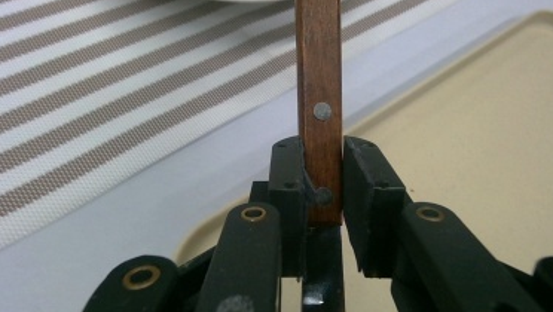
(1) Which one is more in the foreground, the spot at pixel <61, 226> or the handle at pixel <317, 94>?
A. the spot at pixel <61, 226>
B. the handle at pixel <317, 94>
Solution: B
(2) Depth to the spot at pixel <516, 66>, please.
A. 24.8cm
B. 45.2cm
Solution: A
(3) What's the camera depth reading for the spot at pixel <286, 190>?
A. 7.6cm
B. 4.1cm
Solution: A
